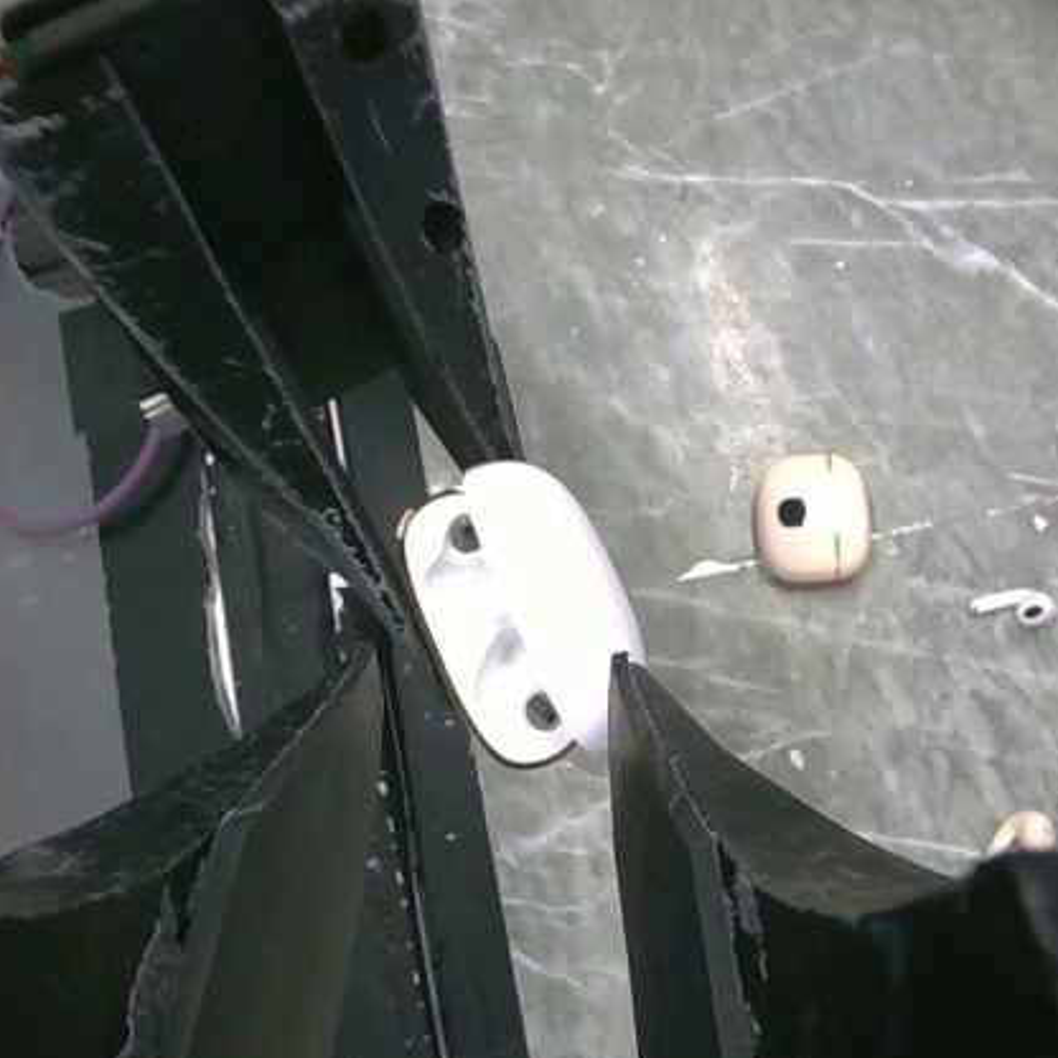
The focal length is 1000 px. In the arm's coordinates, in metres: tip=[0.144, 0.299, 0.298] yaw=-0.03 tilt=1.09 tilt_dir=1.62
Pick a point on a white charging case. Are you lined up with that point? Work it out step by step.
White charging case: pixel (515, 581)
Going straight down, the gripper lands at: (520, 699)
Error right in the picture ≈ -0.001 m
Error up in the picture ≈ 0.020 m
Picture right, in the arm's axes = (cos(yaw), sin(yaw)) = (cos(-0.03), sin(-0.03)) = (1.000, -0.030)
Picture up, in the arm's axes = (-sin(yaw), cos(yaw)) = (0.030, 1.000)
Move = error right × picture right + error up × picture up = -0.001 × (1.000, -0.030) + 0.020 × (0.030, 1.000) = (0.000, 0.020) m
Target = tip + move = (0.144, 0.299) + (0.000, 0.020) = (0.144, 0.319) m
Length of the move = √(0.000² + 0.020²) = 0.02000 m
Lined up (within 0.02 m)? 0.02000 ≥ 0.02, so no
